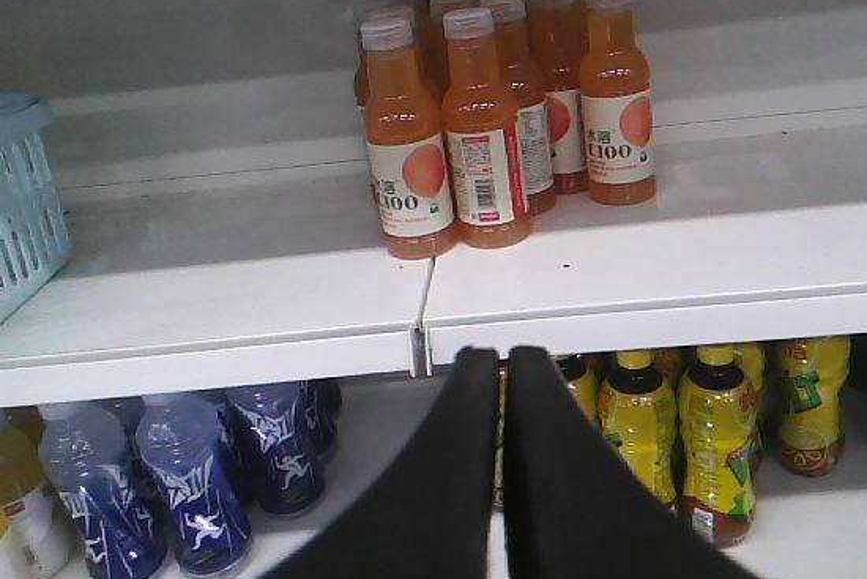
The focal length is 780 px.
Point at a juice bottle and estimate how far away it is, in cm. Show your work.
Location: (615, 67)
Edge pixels: (581, 95), (649, 90)
Apparent span = sqrt((649 - 581)^2 + (95 - 90)^2) = 68 px
Real span: about 6.0 cm
Depth = focal length * real span / apparent span = 780 * 6.0 / 68 = 68.8 cm
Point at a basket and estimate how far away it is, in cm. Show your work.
Location: (33, 226)
Edge pixels: (35, 98), (35, 291)
Apparent span = 291 - 98 = 193 px
Real span: about 16.6 cm
Depth = focal length * real span / apparent span = 780 * 16.6 / 193 = 67.1 cm
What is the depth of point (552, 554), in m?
0.07
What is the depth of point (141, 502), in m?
0.75
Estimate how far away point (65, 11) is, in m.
0.83
